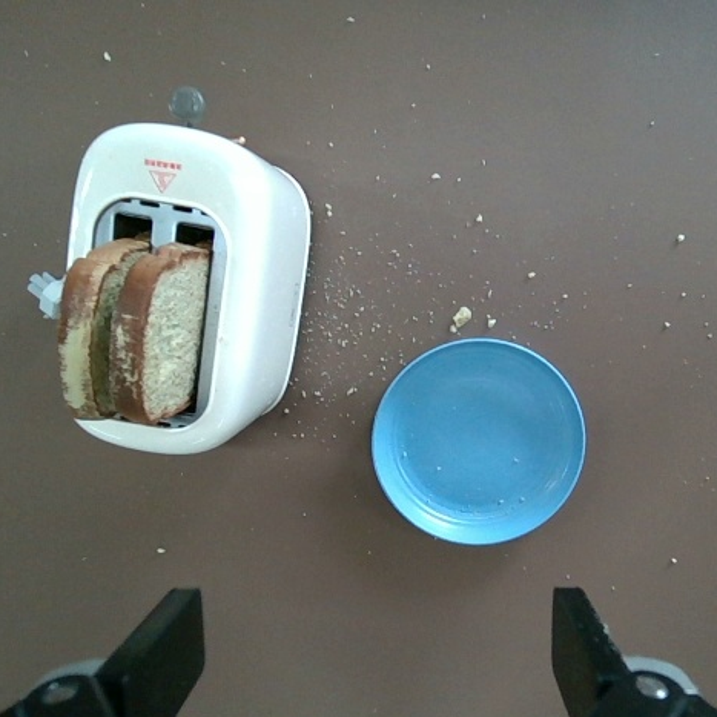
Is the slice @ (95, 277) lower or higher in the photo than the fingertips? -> Higher.
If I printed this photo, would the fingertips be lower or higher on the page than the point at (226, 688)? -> Higher.
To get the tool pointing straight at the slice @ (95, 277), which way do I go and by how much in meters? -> Left by 0.168 meters / up by 0.102 meters.
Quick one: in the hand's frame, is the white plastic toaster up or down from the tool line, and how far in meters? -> Up by 0.164 meters.
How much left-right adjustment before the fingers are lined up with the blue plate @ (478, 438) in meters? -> Right by 0.068 meters.
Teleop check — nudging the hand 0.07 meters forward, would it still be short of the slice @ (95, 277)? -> Yes.
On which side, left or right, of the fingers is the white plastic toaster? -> Left.
